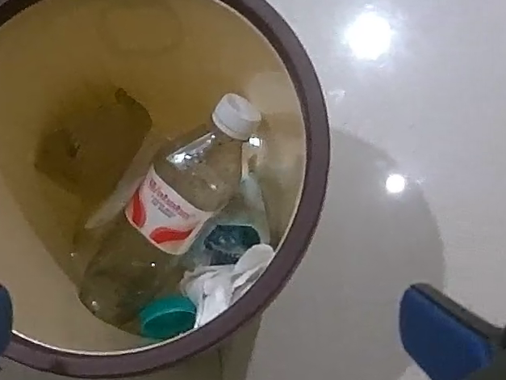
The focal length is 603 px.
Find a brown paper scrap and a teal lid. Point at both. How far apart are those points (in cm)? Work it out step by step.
Brown paper scrap: at (89, 142), depth: about 46.9 cm
Teal lid: at (168, 318), depth: about 49.8 cm
Difference across the image: about 16.1 cm
Depth difference = 49.8 - 46.9 = 2.9 cm
Total distance = sqrt(difference across the image^2 + depth difference^2) = sqrt(16.1^2 + 2.9^2) = 16.4 cm
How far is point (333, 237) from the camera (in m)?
0.546
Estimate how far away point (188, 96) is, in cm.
45.9
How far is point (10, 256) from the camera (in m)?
0.409
